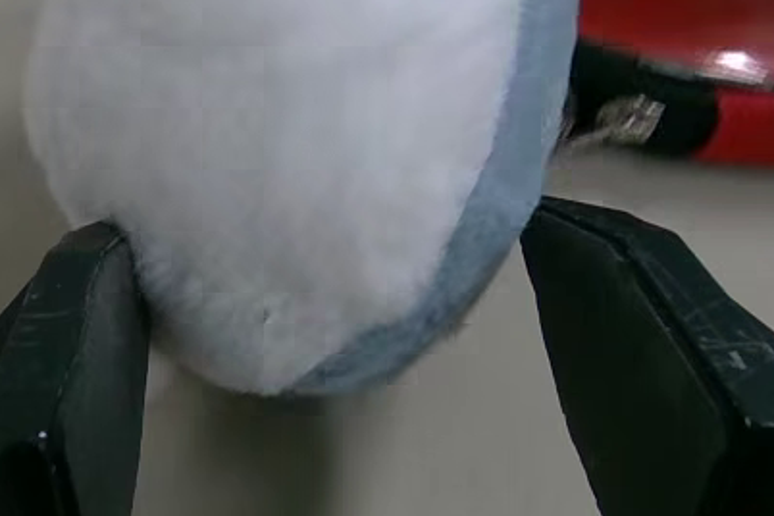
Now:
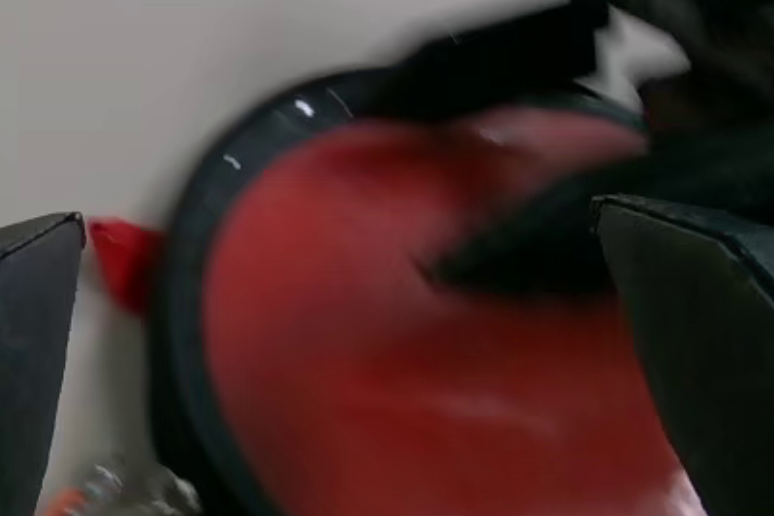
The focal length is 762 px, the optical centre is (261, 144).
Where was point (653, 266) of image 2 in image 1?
on the gripper
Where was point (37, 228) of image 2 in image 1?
on the gripper
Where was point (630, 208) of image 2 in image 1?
on the gripper
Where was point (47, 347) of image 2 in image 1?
on the gripper
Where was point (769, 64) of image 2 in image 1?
moved
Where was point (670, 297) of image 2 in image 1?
on the gripper
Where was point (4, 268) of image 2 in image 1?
on the gripper
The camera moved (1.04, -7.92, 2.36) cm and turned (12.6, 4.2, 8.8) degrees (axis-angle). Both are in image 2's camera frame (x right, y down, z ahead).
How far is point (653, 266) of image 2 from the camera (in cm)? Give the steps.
Match in image 1: it moves with the camera, so can't triangulate
Estimated depth ≈ 9.1 cm
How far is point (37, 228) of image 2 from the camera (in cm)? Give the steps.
Match in image 1: it moves with the camera, so can't triangulate
Estimated depth ≈ 9.3 cm
